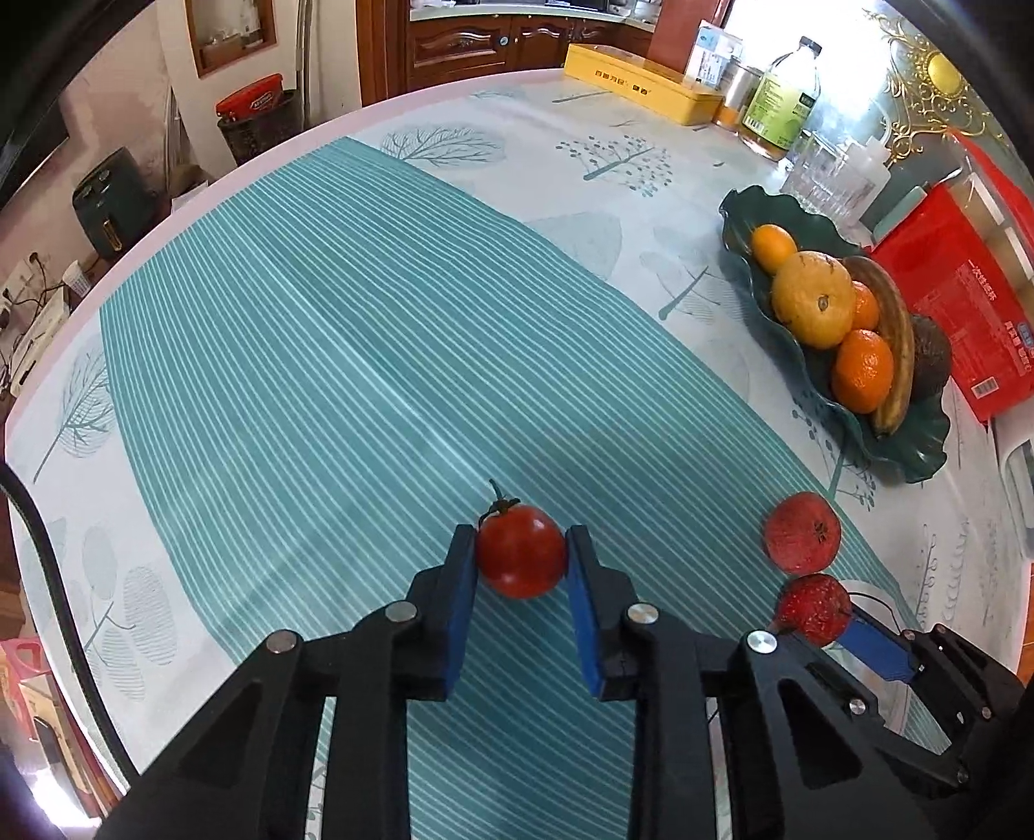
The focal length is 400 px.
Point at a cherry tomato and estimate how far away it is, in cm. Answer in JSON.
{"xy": [518, 549], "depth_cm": 10.7}
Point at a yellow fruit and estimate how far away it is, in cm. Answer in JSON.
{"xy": [813, 293], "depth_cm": 14.9}
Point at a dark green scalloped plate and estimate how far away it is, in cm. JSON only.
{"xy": [759, 205], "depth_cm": 21.6}
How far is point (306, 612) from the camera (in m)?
0.112
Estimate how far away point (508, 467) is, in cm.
14.0
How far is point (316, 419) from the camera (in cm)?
13.9
